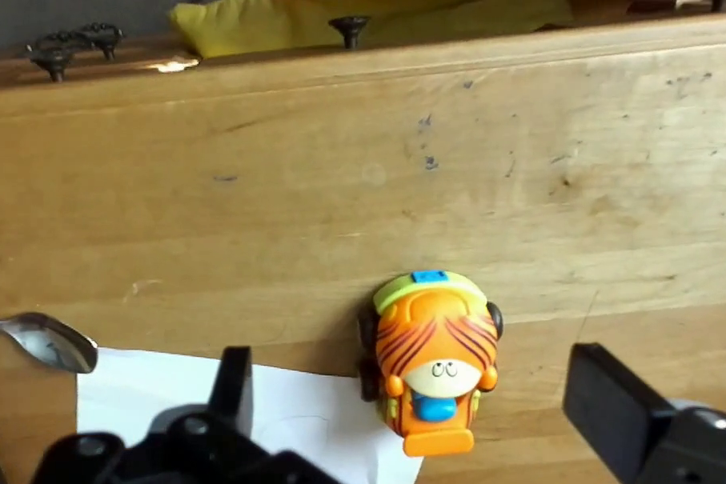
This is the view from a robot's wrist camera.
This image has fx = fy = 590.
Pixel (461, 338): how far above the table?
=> 2.3 inches.
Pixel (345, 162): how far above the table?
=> 0.0 inches.
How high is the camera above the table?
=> 14.3 inches.
